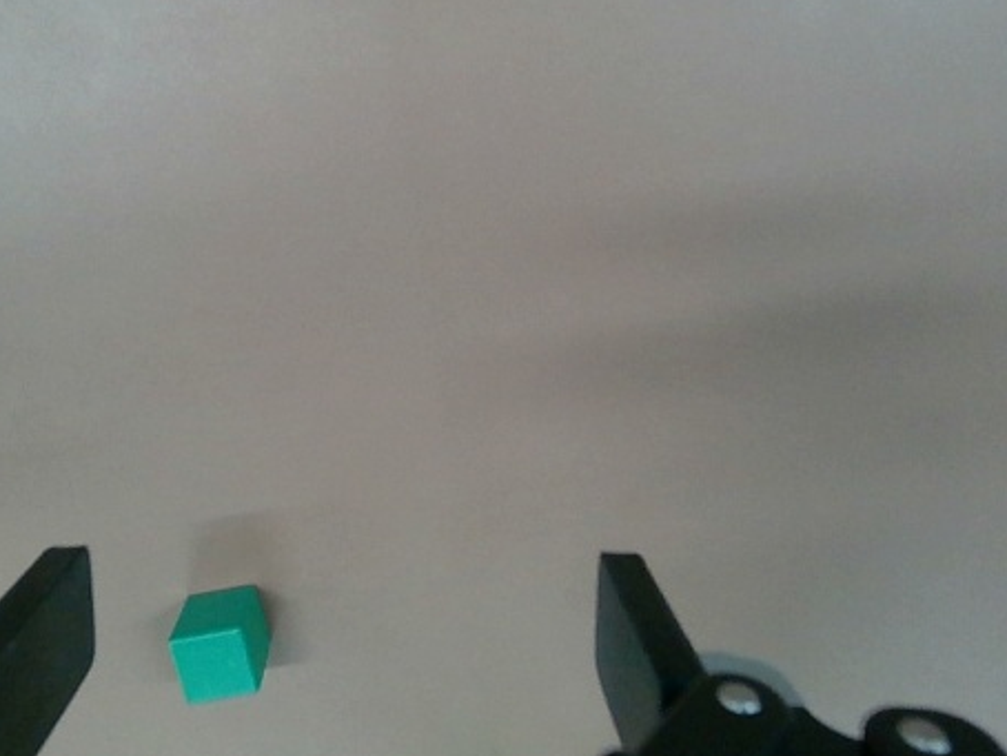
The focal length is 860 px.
Question: need width of the green cube
[mm]
Answer: 64 mm

Question: How far does the green cube lie from the point of view of this shot in mm?
Answer: 546 mm

